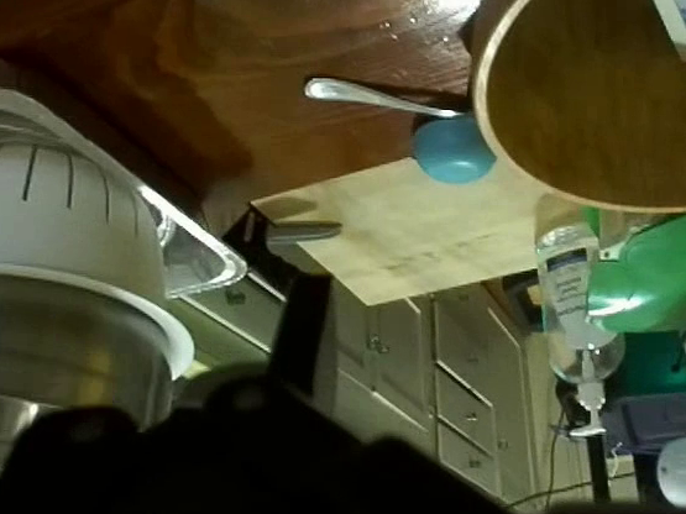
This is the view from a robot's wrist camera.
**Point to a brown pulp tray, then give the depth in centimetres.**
I'd need a view that shows the brown pulp tray, and this one doesn't.

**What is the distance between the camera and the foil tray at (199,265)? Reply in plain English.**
Relative to the camera, the foil tray at (199,265) sits at a depth of 80.4 centimetres.

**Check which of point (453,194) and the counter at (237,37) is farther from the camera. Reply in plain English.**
As for point (453,194) and the counter at (237,37), the farther away is point (453,194).

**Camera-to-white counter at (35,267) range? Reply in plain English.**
I can't spot any white counter.

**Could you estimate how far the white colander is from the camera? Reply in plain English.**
From the lens, the white colander is about 62.3 centimetres away.

